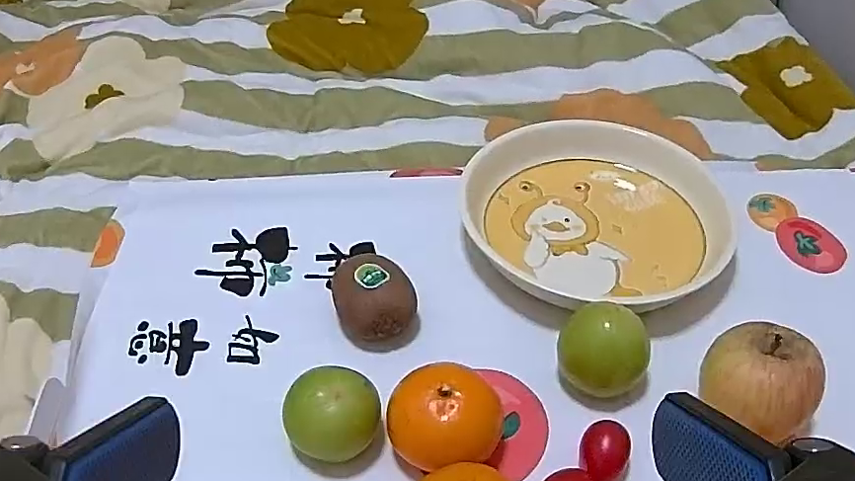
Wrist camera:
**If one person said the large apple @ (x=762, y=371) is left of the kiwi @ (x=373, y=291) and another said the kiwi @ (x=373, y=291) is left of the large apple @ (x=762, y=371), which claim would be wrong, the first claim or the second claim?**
the first claim

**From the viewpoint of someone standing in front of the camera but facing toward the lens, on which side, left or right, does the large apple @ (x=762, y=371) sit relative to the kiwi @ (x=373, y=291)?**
left

